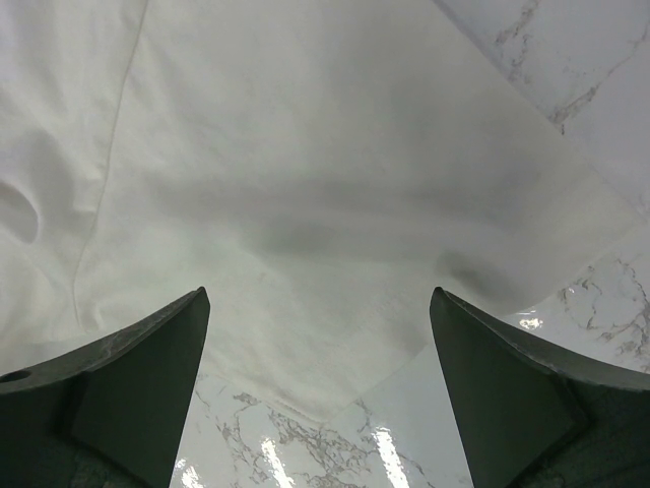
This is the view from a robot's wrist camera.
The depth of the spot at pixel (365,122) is 0.155 meters.
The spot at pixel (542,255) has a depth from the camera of 0.151 meters.
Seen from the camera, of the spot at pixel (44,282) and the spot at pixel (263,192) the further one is the spot at pixel (44,282).
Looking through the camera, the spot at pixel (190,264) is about 0.198 meters away.
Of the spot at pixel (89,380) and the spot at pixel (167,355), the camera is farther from the spot at pixel (167,355).
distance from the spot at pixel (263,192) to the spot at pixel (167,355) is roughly 0.087 meters
